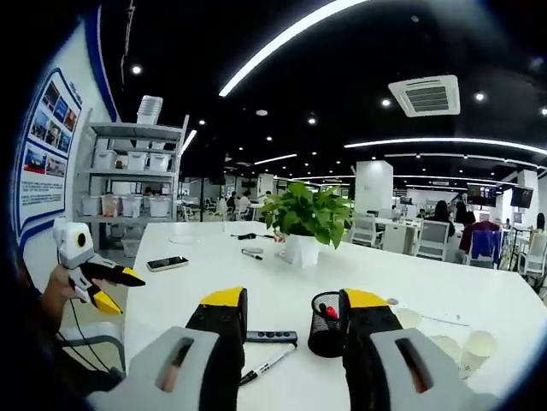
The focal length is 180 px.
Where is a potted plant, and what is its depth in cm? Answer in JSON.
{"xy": [310, 218], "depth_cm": 64.1}
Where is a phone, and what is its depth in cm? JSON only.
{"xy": [162, 265], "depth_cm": 49.9}
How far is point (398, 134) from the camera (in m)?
3.30
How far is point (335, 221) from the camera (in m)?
0.68
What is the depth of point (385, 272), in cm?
61.9
